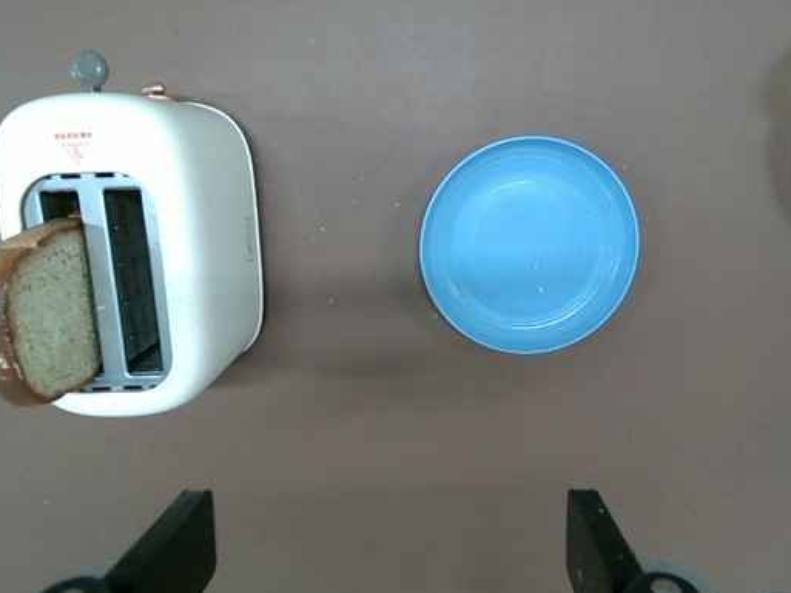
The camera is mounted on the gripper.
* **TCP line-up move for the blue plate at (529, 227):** Right: 101 mm and up: 73 mm
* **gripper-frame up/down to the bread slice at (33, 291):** Up: 36 mm
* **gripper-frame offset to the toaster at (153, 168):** Left: 170 mm, up: 112 mm and forward: 231 mm
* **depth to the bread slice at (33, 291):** 350 mm
